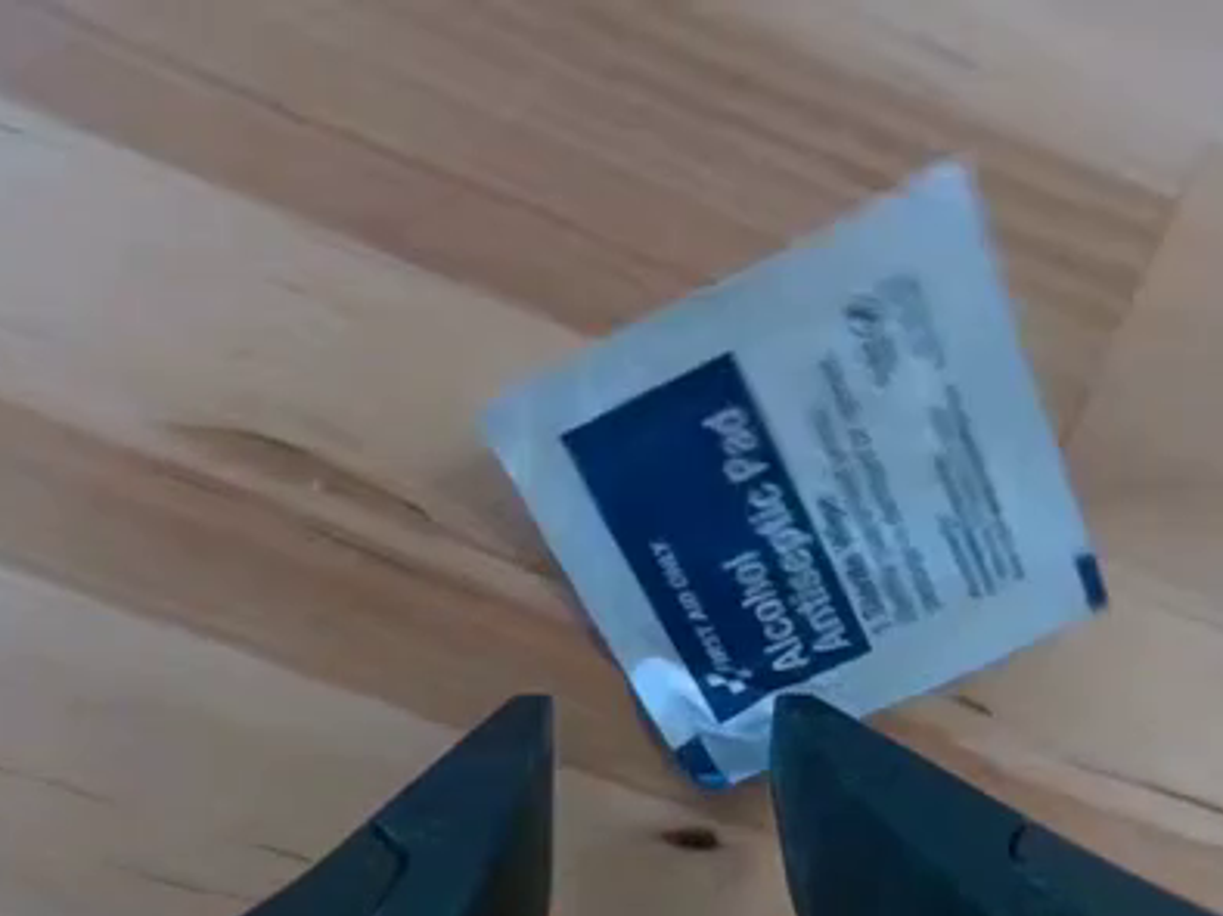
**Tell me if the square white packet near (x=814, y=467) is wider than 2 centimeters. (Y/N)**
Y.

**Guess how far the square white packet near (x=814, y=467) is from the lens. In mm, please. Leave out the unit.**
107

